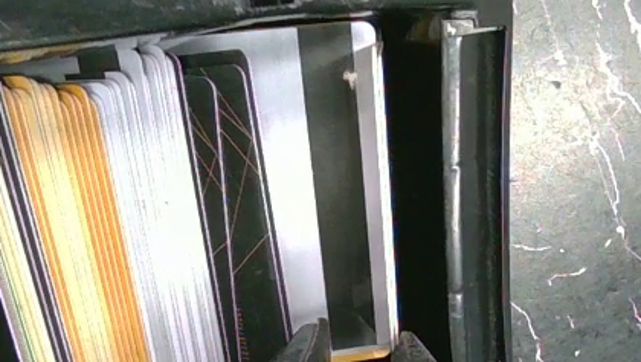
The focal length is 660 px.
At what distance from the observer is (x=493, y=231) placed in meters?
0.160

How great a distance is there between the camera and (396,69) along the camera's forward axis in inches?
6.00

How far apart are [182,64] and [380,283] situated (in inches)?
2.67

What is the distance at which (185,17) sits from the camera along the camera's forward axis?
104mm

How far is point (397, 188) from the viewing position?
0.517ft

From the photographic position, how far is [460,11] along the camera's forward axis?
136 millimetres

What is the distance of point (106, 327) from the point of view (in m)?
0.157

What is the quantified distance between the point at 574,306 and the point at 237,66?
0.137 meters

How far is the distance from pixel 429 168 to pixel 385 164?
0.010 meters

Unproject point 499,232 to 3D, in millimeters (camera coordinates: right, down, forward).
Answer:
(45, 13, 160)

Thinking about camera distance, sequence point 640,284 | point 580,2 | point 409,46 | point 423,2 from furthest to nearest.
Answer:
point 640,284
point 580,2
point 409,46
point 423,2

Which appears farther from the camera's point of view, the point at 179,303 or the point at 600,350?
the point at 600,350

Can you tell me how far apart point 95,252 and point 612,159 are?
0.493 feet

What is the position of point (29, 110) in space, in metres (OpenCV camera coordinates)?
(-0.060, -0.014, 0.145)

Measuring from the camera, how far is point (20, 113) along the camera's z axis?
0.145 meters

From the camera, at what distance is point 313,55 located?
148mm

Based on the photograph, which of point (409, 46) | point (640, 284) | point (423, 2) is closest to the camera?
point (423, 2)

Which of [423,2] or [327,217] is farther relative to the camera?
[327,217]

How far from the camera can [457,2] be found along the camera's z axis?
0.428ft

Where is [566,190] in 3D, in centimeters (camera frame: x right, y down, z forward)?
(7.6, 0.3, 20.0)

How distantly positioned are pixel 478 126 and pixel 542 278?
79 mm

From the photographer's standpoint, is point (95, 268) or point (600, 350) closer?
point (95, 268)
